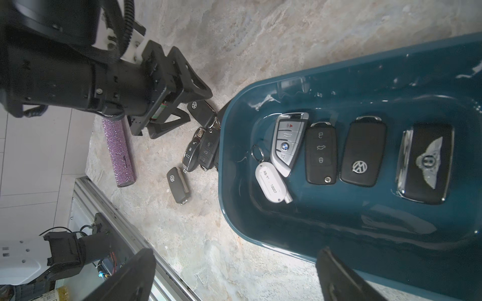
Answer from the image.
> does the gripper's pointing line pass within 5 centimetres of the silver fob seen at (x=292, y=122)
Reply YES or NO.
NO.
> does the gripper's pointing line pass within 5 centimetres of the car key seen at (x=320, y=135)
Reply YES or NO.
NO.
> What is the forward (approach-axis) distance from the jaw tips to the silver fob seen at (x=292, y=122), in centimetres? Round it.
15 centimetres.
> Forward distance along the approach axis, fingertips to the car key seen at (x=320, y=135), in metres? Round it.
0.12 metres.
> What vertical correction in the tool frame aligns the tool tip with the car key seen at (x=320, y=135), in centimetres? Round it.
Up by 2 centimetres.
